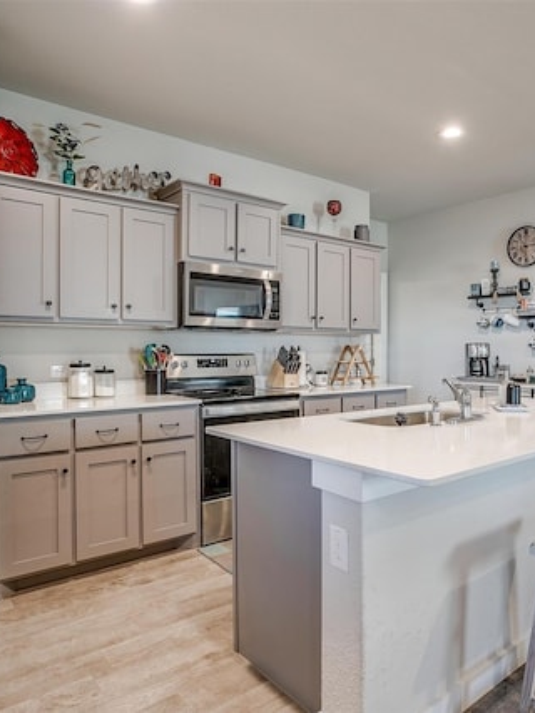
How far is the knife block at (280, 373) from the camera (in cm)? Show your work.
Endpoints: (267, 376), (300, 376)
Real span: about 26.9 cm
Span in the image = 300 - 267 = 33 px
Focal length: about 510 px
Distance from the camera = focal length * real span / span in the image = 510 * 26.9 / 33 = 415.7 cm
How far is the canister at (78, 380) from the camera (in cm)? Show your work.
Endpoints: (80, 361), (80, 399)
Real span: about 23.1 cm
Span in the image = 399 - 361 = 38 px
Distance from the camera = focal length * real span / span in the image = 510 * 23.1 / 38 = 310.0 cm
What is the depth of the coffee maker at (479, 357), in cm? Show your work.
Endpoints: (478, 341), (478, 377)
Real span: about 35.7 cm
Span in the image = 377 - 341 = 36 px
Distance from the camera = focal length * real span / span in the image = 510 * 35.7 / 36 = 505.8 cm
